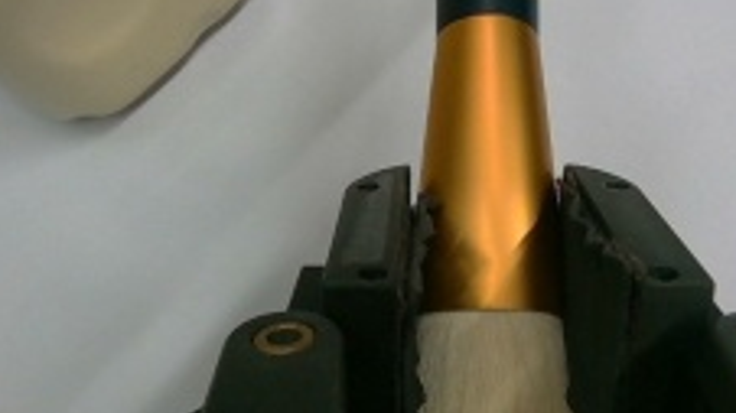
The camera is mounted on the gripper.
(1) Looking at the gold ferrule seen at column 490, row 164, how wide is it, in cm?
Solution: 1.9
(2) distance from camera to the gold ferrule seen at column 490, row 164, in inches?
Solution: 3.9
